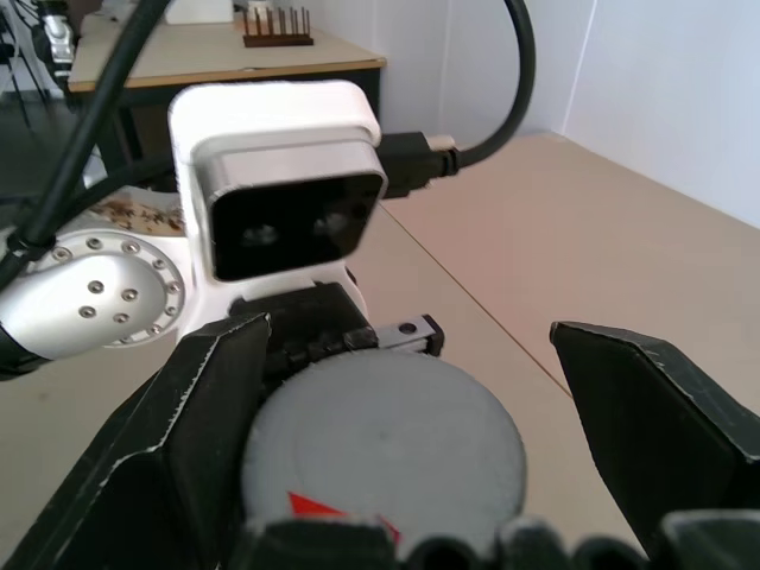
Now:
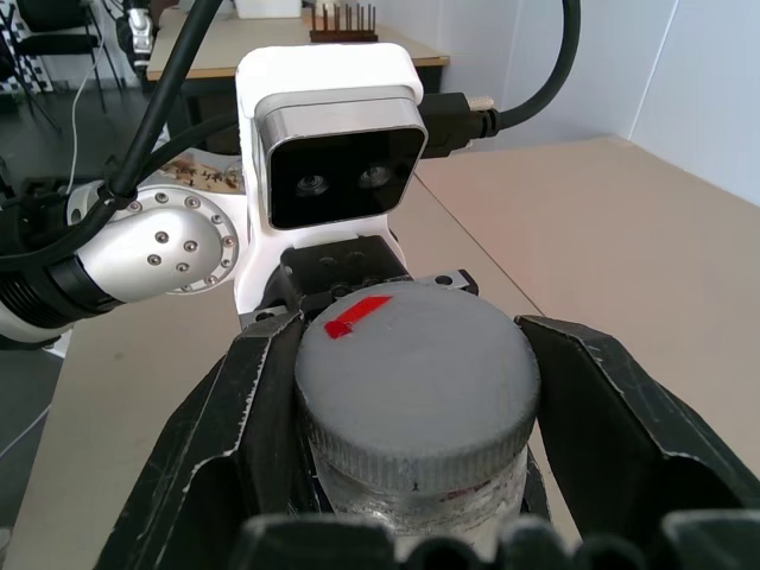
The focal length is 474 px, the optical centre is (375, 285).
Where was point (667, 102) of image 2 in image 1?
[596, 98]
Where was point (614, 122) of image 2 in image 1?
[548, 119]
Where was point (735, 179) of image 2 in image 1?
[662, 169]
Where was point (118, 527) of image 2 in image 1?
on the gripper
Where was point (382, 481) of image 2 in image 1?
out of view
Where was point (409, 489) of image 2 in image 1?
out of view
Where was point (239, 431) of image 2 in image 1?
on the gripper
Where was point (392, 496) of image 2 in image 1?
out of view
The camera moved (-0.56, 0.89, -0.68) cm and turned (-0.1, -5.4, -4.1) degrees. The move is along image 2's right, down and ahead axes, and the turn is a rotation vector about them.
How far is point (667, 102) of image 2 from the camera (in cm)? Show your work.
In image 1: (596, 98)
Lens distortion: small
With the camera's turn undone = (596, 98) rotated by (0.1, 5.4, 4.1) degrees = (667, 106)
Parallax in y = 106 - 102 = 4 px, too small to triangulate
Estimated depth ≈ 72.9 cm
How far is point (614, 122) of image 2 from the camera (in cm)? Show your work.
In image 1: (548, 119)
Lens distortion: small
With the camera's turn undone = (548, 119) rotated by (0.1, 5.4, 4.1) degrees = (613, 126)
Parallax in y = 126 - 122 = 4 px, too small to triangulate
Estimated depth ≈ 82.3 cm
